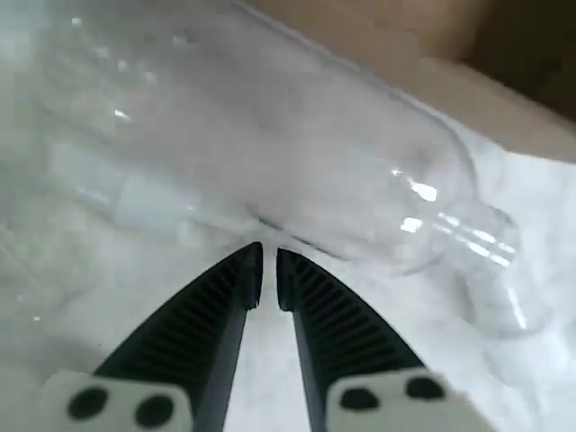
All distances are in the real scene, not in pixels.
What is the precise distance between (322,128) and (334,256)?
0.137 ft

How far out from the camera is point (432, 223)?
0.425ft

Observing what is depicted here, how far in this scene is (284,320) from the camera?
0.139 m

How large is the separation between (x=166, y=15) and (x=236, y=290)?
0.267ft

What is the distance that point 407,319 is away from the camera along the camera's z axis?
141 mm

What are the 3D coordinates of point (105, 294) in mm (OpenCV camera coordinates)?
(-64, 26, 137)

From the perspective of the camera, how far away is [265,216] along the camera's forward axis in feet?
0.427

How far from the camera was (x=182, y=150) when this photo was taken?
0.126 m

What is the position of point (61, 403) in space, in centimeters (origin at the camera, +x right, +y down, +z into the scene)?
(-4.1, 3.3, 7.1)

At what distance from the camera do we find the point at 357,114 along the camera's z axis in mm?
125

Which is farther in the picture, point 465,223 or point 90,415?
point 465,223

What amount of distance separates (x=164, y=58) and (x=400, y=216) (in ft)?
0.283

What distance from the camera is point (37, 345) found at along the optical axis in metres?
0.140

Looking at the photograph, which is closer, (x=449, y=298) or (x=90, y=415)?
(x=90, y=415)

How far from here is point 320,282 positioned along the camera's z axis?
11.6 cm

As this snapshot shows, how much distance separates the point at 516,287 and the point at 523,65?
0.070 metres

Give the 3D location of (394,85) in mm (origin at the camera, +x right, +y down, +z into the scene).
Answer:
(29, -39, 121)

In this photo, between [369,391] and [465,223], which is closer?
[369,391]

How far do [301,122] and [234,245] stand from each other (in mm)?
45

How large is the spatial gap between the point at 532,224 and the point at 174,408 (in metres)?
0.121

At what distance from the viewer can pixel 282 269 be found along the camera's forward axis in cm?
12.3
